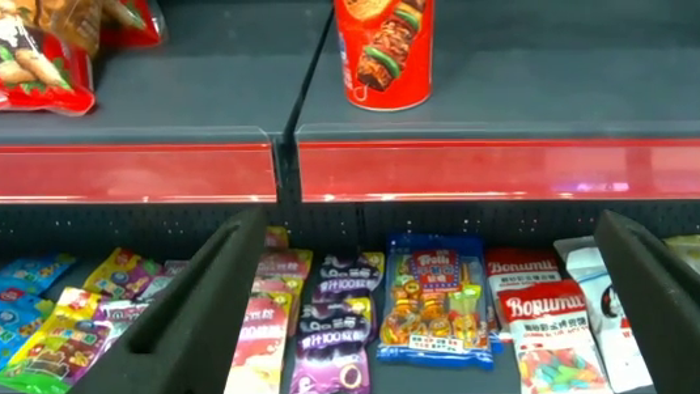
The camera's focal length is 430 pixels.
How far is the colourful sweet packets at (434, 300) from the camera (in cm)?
64.7
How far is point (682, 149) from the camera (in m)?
0.316
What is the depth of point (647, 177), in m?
0.327
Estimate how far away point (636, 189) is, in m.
0.331
